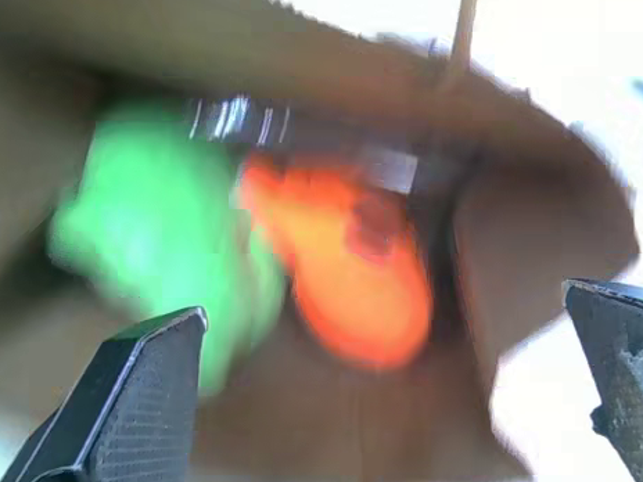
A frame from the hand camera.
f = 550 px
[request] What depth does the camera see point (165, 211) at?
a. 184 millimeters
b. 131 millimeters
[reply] a
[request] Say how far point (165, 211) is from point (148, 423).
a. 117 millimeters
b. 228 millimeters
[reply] a
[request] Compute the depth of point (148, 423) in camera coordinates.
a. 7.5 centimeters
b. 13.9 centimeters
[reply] a
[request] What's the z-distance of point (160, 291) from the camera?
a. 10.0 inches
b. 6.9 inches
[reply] b
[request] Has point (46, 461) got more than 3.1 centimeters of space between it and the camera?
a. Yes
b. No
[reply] a
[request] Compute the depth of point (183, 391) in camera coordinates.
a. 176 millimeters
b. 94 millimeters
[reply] b
